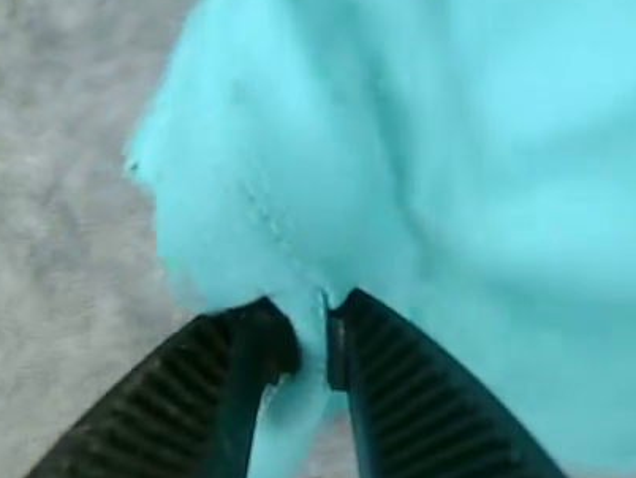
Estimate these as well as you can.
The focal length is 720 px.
[request] depth from camera for the teal shirt at (507,89)
(Unit: centimetres) A rough figure will do. Just the number.
[reply] 15
[request] Please tell me the depth of the spot at pixel (568,209) as seen from the camera. (Unit: centimetres) A rough figure will do. Just the number.
[reply] 16
[request] What's nearer the camera in this picture, the spot at pixel (507,64) or the spot at pixel (204,390)?
[reply] spot at pixel (204,390)
[request] Which one is closer to the lens, the spot at pixel (133,288) or the spot at pixel (15,26), in this image?
[reply] spot at pixel (15,26)
[request] Say which is more distant from the camera: the spot at pixel (423,364) or the spot at pixel (383,89).
[reply] spot at pixel (383,89)
